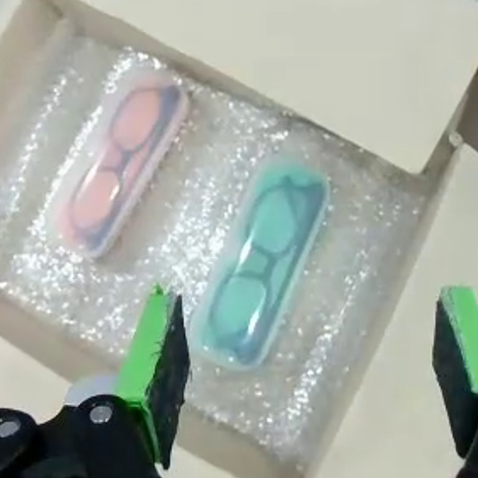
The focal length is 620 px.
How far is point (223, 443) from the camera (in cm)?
40.2
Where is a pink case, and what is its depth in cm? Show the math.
Location: (119, 164)
Endpoints: (75, 247), (167, 80)
Apparent size = √((167 - 75)² + (247 - 80)²) = 191 px
Actual size ≈ 16.3 cm
Depth = focal length × actual size / apparent size = 620 × 16.3 / 191 = 52.9 cm
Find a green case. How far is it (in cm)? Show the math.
Location: (264, 266)
Endpoints: (218, 363), (307, 168)
Apparent size = √((307 - 218)² + (363 - 168)²) = 214 px
Actual size ≈ 16.4 cm
Depth = focal length × actual size / apparent size = 620 × 16.4 / 214 = 47.5 cm
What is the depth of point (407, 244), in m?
0.46
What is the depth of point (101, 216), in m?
0.50
